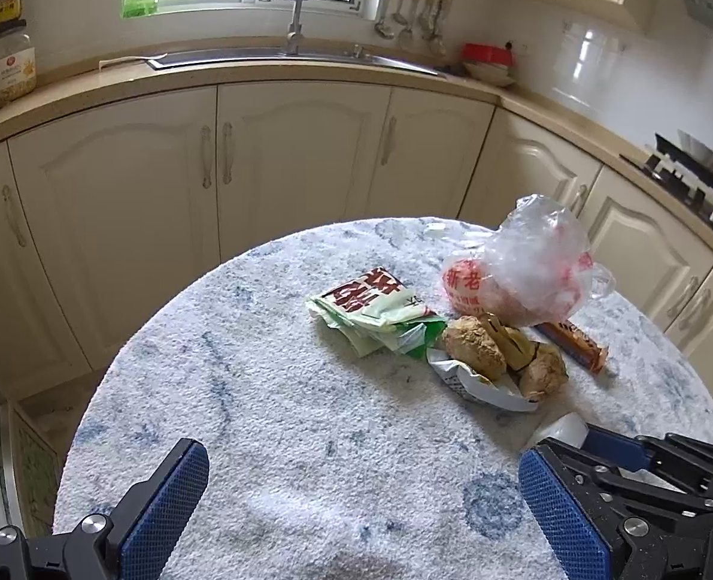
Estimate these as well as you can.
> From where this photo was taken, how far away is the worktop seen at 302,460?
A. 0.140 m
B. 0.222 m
B.
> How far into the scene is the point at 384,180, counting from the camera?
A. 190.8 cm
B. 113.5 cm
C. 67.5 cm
B.
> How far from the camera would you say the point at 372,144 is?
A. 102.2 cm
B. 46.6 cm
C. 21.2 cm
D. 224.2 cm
A.
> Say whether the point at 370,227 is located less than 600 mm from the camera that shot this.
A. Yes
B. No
A.
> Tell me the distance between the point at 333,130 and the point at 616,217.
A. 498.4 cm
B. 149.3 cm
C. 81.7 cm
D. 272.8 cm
C.
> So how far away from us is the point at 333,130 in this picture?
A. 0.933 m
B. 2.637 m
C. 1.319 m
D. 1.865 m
A.
